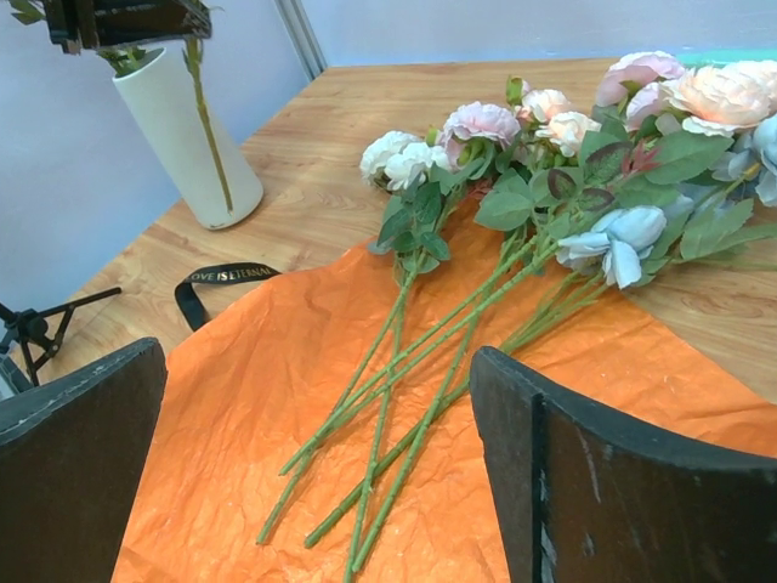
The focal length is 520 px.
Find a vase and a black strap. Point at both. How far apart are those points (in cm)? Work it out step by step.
Vase: pixel (157, 88), depth ≈ 57.1 cm
Black strap: pixel (228, 273), depth ≈ 60.1 cm
Difference in the image plane ≈ 21.7 cm
Depth difference = 60.1 - 57.1 = 3.0 cm
Straight-line distance = sqrt(difference in the image plane^2 + depth difference^2) = sqrt(21.7^2 + 3.0^2) = 21.9 cm
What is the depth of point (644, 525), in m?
0.063
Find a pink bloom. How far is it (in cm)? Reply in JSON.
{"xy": [639, 67], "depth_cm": 47.4}
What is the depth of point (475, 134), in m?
0.482
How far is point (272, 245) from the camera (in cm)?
62.4
